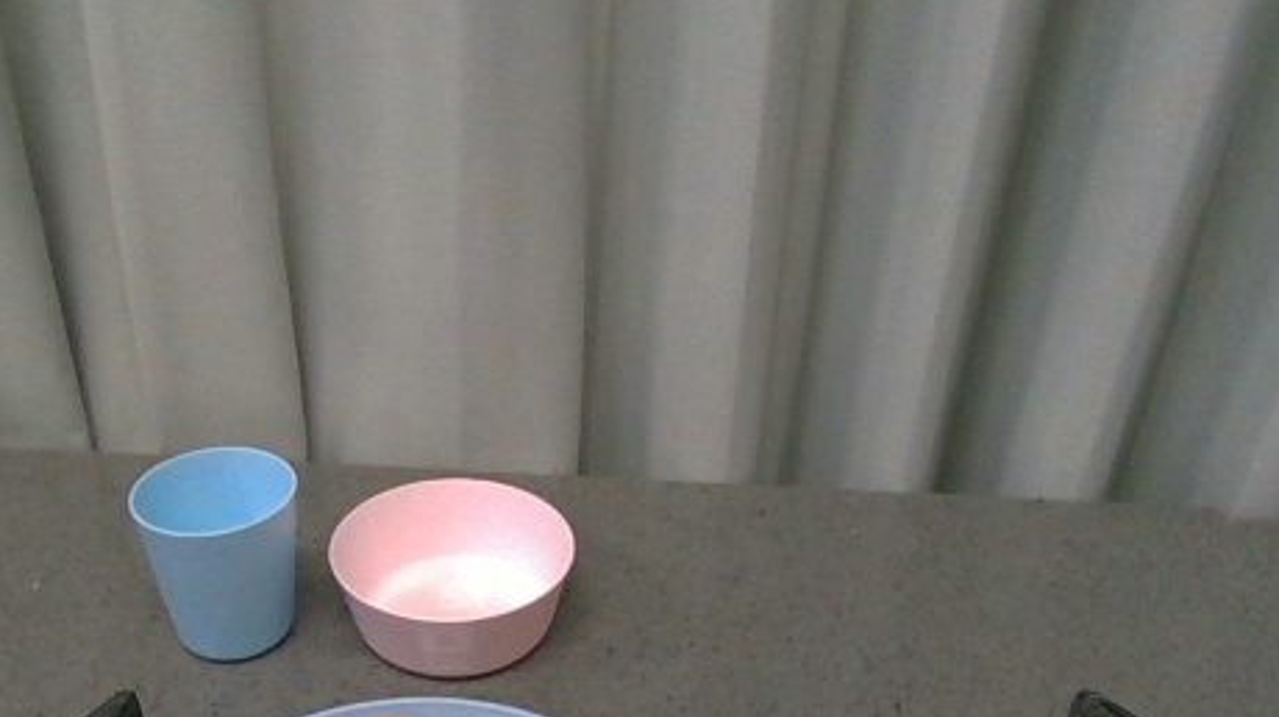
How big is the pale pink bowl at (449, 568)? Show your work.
Actual size ≈ 11.1 cm
Edges: (337, 578), (565, 578)
Apparent size = 565 − 337 = 228 px
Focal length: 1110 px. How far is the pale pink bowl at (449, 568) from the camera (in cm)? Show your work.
Depth = focal length × actual size ÷ apparent size = 1110 × 11.1 ÷ 228 = 54.0 cm
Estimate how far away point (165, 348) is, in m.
0.659
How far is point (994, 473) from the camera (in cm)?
68.5
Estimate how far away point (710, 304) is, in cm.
62.8
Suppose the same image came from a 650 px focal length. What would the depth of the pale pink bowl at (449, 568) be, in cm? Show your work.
Depth = focal length × actual size ÷ apparent size = 650 × 11.1 ÷ 228 = 31.6 cm
